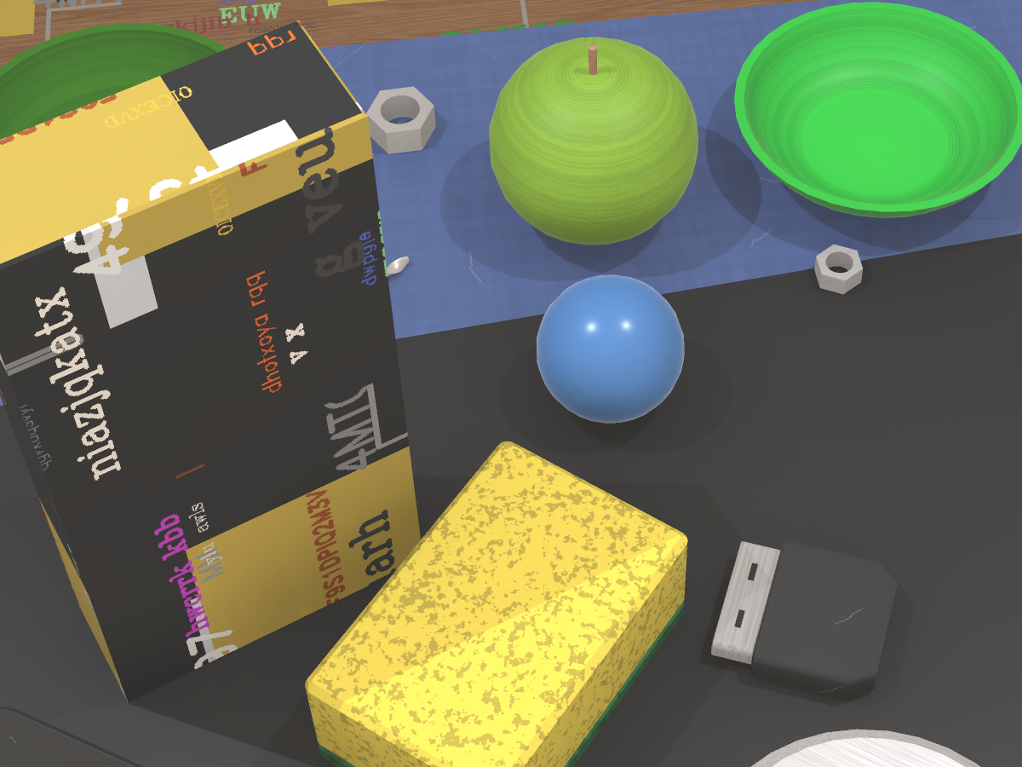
> Which of the nut at column 840, row 260 and the box at column 206, row 354 is at the front, depth-wise? Use a full sentence.
Out of the nut at column 840, row 260 and the box at column 206, row 354, closest to the camera is the box.
> Taking depth into account, what's the distance between pixel column 754, row 568 and the ball at column 610, row 348? Use a full sentence.
Pixel column 754, row 568 and the ball at column 610, row 348 sit about 73 millimetres from each other.
> Which is closest to the camera between the sponge at column 503, row 627 and pixel column 130, row 81? Use a full sentence.
Out of the sponge at column 503, row 627 and pixel column 130, row 81, closest to the camera is the sponge at column 503, row 627.
> For the log: distance between pixel column 45, row 726 and the nut at column 840, row 260? Use a full sentence.
The Euclidean distance from pixel column 45, row 726 to the nut at column 840, row 260 measures 275 millimetres.
> What's the straight distance from pixel column 659, row 388 over to the sponge at column 503, row 627? Use a full sentence.
Measured in 3D, the distance from pixel column 659, row 388 to the sponge at column 503, row 627 is 97 millimetres.
